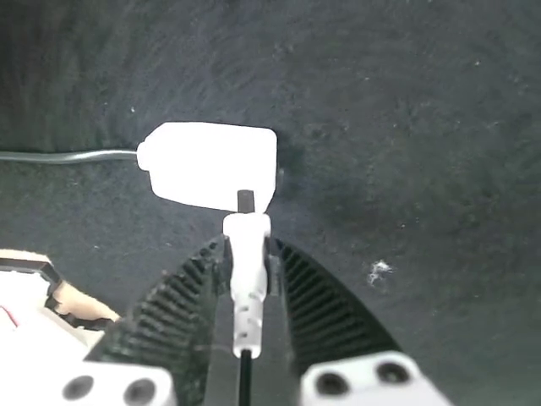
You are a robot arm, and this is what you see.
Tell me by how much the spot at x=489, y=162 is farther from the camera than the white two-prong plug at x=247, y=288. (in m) About 0.022 m further away.
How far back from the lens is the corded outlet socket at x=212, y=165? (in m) 0.151 m from the camera.
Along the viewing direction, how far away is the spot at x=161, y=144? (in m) 0.155 m from the camera.
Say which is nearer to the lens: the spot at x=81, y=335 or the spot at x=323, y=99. The spot at x=323, y=99 is in front.
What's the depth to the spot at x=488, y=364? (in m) Around 0.205 m.
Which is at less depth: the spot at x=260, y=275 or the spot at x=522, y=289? Should be the spot at x=260, y=275.
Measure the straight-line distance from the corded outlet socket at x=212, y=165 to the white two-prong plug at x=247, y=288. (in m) My estimate is 0.051 m.
